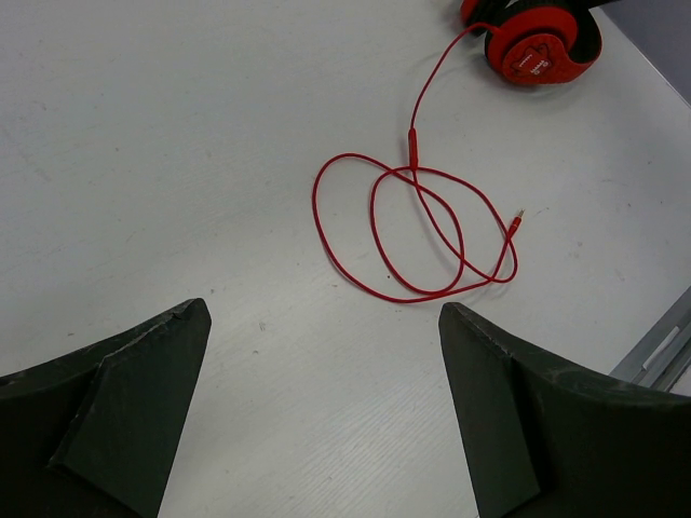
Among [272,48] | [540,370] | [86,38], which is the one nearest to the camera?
[540,370]

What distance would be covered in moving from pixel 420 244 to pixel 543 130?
23.0 cm

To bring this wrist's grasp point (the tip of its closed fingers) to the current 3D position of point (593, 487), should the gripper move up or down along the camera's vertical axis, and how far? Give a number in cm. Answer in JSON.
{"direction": "down", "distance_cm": 1.7}

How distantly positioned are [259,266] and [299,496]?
0.545 ft

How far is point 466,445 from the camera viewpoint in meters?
0.12

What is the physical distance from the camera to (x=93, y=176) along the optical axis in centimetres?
32.1

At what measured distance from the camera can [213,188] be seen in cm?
34.4

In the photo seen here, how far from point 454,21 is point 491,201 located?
24.3 cm

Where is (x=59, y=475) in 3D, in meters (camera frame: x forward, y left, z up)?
(0.073, 0.049, -0.037)

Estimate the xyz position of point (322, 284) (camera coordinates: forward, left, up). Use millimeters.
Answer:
(340, 12, -17)

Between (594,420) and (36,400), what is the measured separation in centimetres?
8.6

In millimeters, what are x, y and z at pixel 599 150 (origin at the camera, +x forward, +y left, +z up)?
(490, -306, 132)

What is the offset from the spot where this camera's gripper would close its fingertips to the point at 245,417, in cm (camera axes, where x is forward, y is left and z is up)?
(14.1, 5.8, -8.9)

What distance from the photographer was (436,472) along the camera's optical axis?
1.021 feet

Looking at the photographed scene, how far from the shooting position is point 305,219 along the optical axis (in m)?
0.36

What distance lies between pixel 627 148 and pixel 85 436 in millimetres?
607

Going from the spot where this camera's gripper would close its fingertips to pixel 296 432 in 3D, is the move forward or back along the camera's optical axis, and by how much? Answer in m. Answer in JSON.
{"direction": "forward", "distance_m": 0.146}

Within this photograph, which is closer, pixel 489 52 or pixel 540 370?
pixel 540 370

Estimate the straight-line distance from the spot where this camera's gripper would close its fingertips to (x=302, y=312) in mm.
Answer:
181

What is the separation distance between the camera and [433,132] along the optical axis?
430 millimetres

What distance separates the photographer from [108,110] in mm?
343

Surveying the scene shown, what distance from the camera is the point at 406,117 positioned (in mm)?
427

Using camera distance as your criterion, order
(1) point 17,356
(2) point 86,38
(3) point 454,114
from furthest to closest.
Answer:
(3) point 454,114 → (2) point 86,38 → (1) point 17,356

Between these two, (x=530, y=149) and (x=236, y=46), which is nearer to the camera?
(x=236, y=46)

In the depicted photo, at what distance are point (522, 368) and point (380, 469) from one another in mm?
250

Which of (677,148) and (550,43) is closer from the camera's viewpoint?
(550,43)

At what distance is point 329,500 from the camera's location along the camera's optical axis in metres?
0.29
